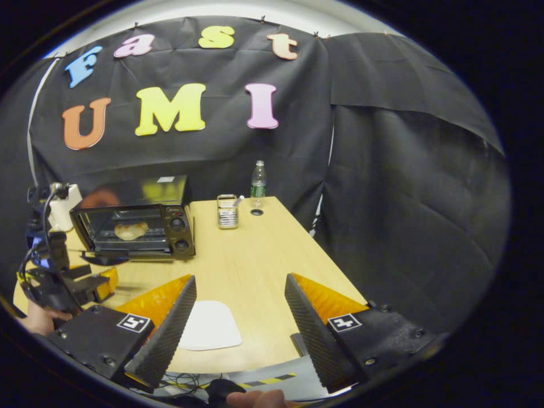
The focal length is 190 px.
Of the pair point <309, 174> and point <240, 315>, the one farther out is point <309, 174>.
Taking depth into account, point <304, 88> and point <321, 185> are 70.7cm apart.
Measured from the camera, point <321, 185> is 116.1cm away.
